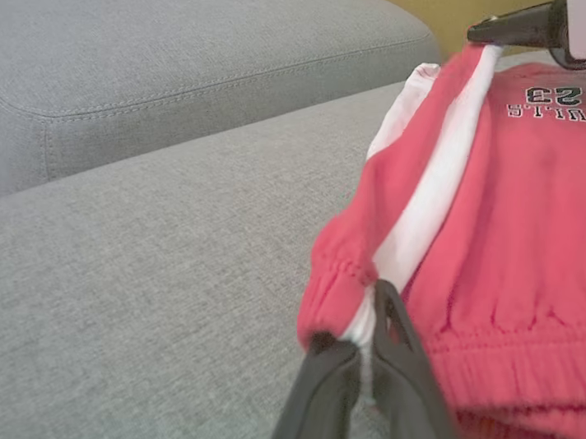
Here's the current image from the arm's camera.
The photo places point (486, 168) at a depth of 16.7 cm.
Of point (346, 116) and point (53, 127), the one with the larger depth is point (53, 127).
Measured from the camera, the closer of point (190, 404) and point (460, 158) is point (190, 404).
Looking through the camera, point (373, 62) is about 50.5 cm away.
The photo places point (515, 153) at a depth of 18.2 cm.
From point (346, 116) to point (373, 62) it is 28.0 cm.
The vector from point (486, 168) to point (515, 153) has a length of 2.9 cm.
